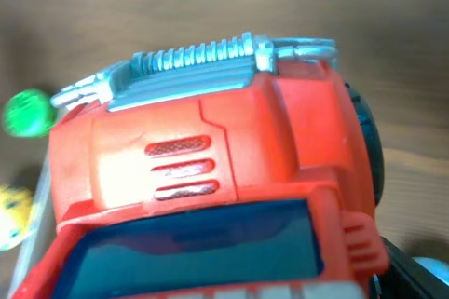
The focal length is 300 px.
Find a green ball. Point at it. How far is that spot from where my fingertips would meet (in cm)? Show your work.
Where the fingertips would meet: at (251, 259), depth ≈ 9.5 cm
Green ball: at (28, 112), depth ≈ 34.1 cm
Ahead = object depth − fingertip depth = 34.1 − 9.5 = 24.6 cm
Right of the fingertips ≈ -25.5 cm
Down from the fingertips ≈ -7.6 cm
Straight-line distance = √(ahead² + right² + down²) = √(24.6² + (-25.5)² + (-7.6)²) = 36.2 cm
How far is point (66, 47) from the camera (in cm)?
37.6
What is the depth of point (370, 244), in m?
0.07
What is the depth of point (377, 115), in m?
0.30
